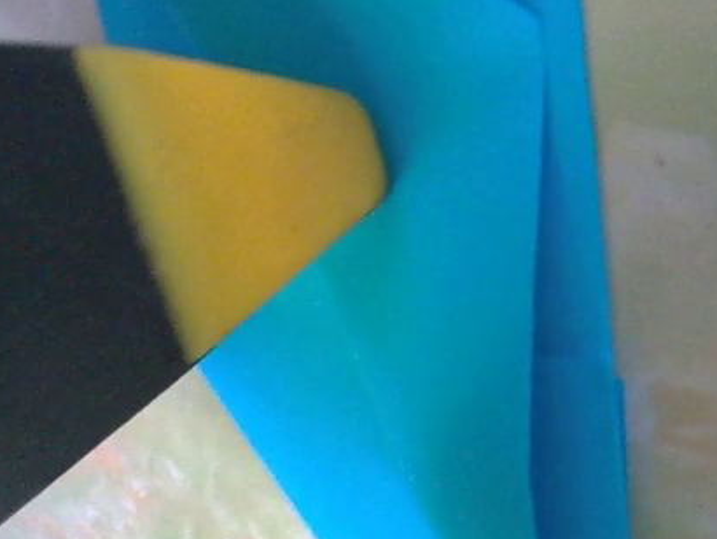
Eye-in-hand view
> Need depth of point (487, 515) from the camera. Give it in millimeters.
About 100 millimeters.
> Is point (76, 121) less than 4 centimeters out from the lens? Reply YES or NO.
NO
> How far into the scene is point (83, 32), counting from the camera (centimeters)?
14.7 centimeters from the camera.
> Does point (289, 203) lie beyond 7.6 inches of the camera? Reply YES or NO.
NO
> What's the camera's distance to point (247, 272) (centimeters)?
About 7.8 centimeters from the camera.
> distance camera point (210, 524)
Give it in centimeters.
I'd estimate 15.8 centimeters.
